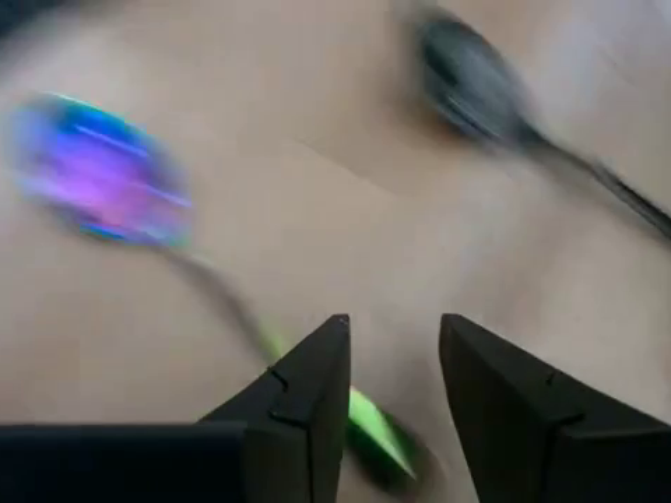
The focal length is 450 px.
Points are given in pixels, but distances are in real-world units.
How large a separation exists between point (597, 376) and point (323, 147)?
4.11 inches

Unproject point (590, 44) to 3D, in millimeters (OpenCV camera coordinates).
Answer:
(103, -84, 177)

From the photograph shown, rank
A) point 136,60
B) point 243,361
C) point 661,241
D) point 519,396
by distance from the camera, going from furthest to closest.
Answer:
point 136,60 → point 661,241 → point 243,361 → point 519,396

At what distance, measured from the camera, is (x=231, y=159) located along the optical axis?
14.3 centimetres

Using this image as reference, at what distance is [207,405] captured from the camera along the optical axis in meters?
0.110

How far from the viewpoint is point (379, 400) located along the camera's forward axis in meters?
0.112

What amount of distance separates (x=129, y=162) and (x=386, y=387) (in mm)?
102

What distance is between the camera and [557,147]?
153 mm

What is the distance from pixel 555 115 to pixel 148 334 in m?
0.152

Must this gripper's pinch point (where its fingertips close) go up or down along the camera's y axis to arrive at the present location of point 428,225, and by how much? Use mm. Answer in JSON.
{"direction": "up", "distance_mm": 27}

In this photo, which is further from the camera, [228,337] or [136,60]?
[136,60]

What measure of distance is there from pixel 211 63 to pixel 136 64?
0.084 feet

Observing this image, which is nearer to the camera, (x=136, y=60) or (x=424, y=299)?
(x=424, y=299)

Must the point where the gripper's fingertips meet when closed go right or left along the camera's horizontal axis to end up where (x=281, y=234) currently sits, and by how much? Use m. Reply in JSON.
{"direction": "left", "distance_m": 0.030}

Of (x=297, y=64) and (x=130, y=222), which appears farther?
(x=297, y=64)

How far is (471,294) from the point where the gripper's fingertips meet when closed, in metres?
0.031

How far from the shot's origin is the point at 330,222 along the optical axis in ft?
0.441

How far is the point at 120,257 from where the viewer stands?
0.126 meters

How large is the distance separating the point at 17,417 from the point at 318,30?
0.509 ft

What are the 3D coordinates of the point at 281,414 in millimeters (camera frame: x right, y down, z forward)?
(-7, 22, 60)

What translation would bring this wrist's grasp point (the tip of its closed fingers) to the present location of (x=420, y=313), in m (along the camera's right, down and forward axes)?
(0.009, -0.002, 0.015)

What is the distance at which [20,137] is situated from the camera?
0.143 m

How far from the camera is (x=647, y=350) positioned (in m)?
0.121

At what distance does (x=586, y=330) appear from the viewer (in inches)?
4.86

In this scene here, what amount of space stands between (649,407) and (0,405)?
162 mm

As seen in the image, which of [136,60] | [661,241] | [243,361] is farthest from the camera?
[136,60]

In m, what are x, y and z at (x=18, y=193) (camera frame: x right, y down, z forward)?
(-0.093, -0.017, 0.134)
